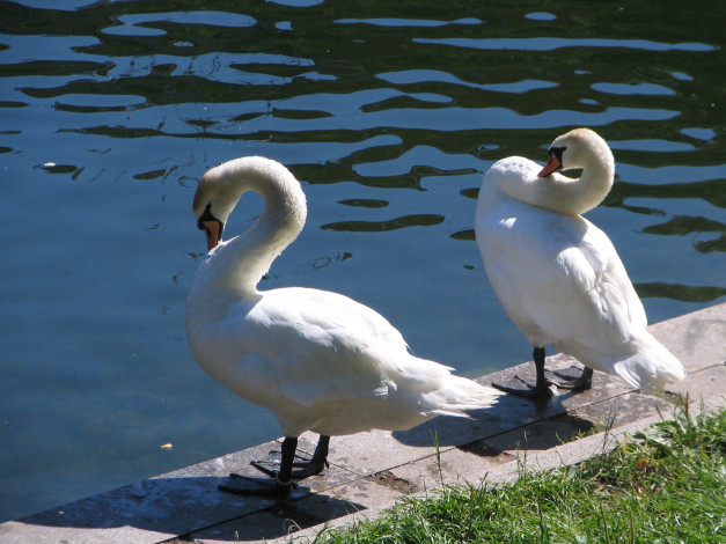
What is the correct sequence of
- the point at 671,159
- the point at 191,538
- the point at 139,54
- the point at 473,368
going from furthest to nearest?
the point at 139,54
the point at 671,159
the point at 473,368
the point at 191,538

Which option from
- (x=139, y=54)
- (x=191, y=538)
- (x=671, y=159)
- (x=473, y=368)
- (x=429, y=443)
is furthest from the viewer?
(x=139, y=54)

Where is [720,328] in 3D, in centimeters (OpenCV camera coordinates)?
(191, 30, 1077)

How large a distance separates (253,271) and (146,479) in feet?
3.33

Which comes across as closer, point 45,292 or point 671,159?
point 45,292

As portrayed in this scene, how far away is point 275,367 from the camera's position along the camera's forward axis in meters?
8.15

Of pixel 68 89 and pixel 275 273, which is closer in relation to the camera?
pixel 275 273

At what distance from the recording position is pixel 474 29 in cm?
2267

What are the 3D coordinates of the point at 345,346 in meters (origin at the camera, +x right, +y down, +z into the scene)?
(-0.07, 0.30, 8.16)

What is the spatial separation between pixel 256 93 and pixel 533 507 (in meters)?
12.6

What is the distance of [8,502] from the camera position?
9734 millimetres

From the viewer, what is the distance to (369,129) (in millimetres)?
18031

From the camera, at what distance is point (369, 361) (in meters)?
8.16

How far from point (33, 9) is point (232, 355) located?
14.9 meters

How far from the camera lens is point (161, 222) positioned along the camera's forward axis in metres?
14.7

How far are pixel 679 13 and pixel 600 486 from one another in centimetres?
1741

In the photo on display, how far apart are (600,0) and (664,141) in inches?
284

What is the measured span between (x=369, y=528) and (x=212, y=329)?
1835mm

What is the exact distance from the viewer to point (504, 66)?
68.2ft

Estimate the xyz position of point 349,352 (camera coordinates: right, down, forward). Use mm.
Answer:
(-56, 324, 8141)

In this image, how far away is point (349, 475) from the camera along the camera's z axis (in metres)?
8.80

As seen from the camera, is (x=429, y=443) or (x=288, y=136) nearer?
(x=429, y=443)

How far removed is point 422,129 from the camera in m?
18.1
